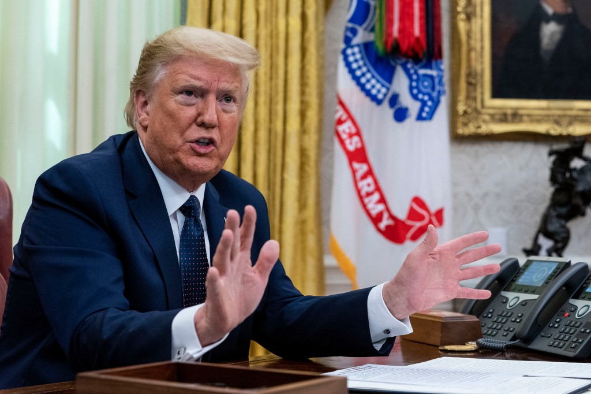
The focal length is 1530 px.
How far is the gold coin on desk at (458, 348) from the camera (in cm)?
255.1
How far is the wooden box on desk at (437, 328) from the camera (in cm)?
262.4
